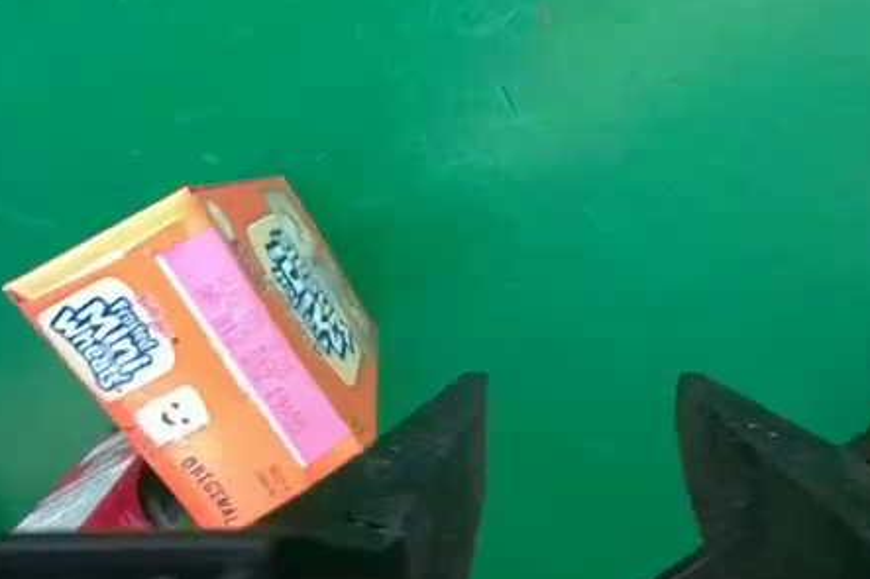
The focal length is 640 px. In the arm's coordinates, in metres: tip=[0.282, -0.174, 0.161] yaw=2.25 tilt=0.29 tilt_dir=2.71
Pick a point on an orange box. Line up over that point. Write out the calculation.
Orange box: at (205, 346)
Going straight down, the gripper lands at: (450, 251)
Offset right in the image: about -0.069 m
Offset up in the image: about 0.003 m
Image right, in the arm's axes = (cos(yaw), sin(yaw)) = (cos(2.25), sin(2.25)) = (-0.628, 0.778)
Image up, in the arm's axes = (-sin(yaw), cos(yaw)) = (-0.778, -0.628)
Move = offset right * image right + offset up * image up = -0.069 * (-0.628, 0.778) + 0.003 * (-0.778, -0.628) = (0.041, -0.056) m
Target = tip + move = (0.282, -0.174) + (0.041, -0.056) = (0.323, -0.230) m
Distance to move = sqrt(0.041^2 + (-0.056)^2) = 0.069 m
Lined up before moving (within 0.02 m)? 0.069 >= 0.02, so no
